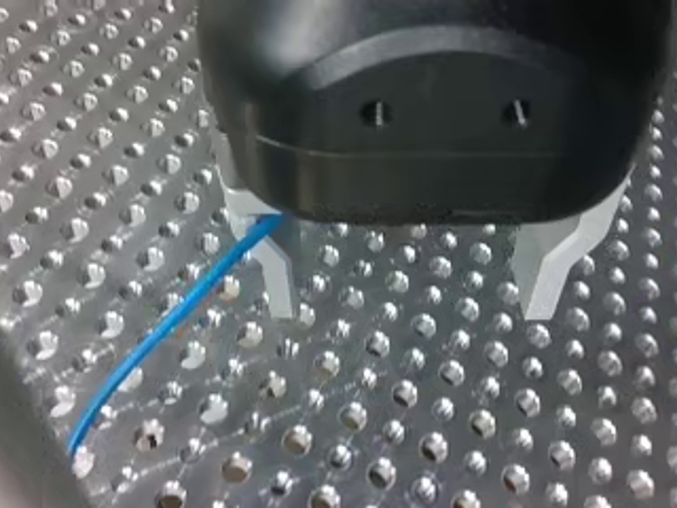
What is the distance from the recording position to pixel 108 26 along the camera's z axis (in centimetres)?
29.3

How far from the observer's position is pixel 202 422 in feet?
0.66

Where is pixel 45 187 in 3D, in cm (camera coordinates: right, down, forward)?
(-10.6, -2.4, 24.0)

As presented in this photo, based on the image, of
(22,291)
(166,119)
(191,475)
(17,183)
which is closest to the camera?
(191,475)

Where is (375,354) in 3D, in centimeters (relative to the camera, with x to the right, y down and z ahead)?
(1.3, 3.6, 22.7)

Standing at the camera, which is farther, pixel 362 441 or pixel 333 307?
pixel 333 307

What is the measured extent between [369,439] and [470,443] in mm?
35

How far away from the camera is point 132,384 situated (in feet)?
0.67

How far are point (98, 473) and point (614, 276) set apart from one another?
20.7 centimetres

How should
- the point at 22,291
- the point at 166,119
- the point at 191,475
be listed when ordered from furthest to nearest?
the point at 166,119 > the point at 22,291 > the point at 191,475

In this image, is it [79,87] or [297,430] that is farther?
[79,87]

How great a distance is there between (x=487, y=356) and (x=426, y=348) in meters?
0.03

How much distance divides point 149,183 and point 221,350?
7.6cm

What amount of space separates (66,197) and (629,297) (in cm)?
22.1

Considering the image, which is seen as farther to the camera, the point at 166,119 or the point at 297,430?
the point at 166,119

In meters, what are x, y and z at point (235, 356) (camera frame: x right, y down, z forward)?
(-0.034, 0.034, 0.214)

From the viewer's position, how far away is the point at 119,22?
0.973ft

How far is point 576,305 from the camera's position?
0.821ft

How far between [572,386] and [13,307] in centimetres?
19.2

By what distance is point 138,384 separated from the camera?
203mm

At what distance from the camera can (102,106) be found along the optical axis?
26.6cm

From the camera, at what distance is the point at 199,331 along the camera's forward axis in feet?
0.72

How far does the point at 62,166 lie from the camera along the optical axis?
246mm
